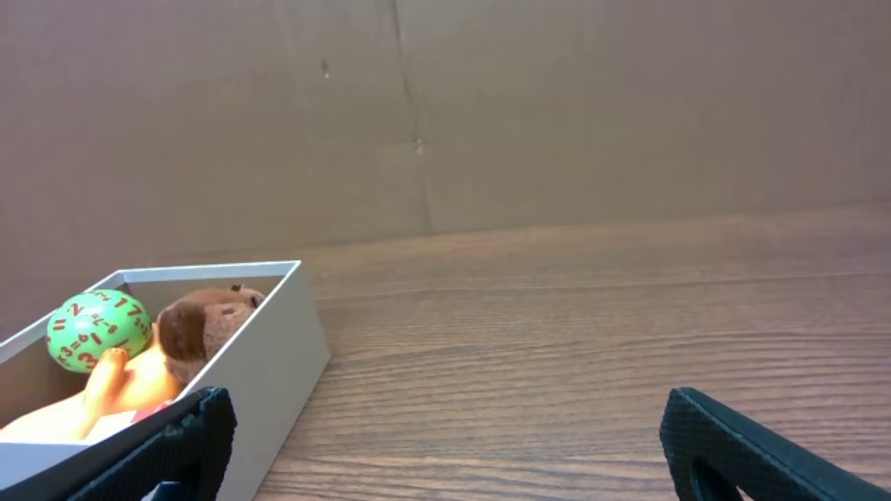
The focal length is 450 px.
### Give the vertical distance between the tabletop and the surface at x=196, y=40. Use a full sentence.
Relative to the tabletop, the height of the surface at x=196, y=40 is 293 mm.

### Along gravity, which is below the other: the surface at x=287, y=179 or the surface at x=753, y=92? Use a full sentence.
Of the surface at x=287, y=179 and the surface at x=753, y=92, the surface at x=287, y=179 is lower.

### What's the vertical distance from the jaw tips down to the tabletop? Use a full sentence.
The fingertips are 187 mm off the tabletop.

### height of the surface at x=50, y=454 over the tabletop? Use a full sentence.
The surface at x=50, y=454 is 88 mm above the tabletop.

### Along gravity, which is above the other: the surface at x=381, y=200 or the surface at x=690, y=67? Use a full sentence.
The one that's higher is the surface at x=690, y=67.

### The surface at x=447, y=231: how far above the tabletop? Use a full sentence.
Measured up from the tabletop, the surface at x=447, y=231 is at 0 mm.

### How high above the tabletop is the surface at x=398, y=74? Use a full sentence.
The surface at x=398, y=74 is 220 mm above the tabletop.

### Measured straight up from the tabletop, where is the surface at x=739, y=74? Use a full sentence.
The surface at x=739, y=74 is 172 mm above the tabletop.

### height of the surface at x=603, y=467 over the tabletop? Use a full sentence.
The surface at x=603, y=467 is 0 mm above the tabletop.

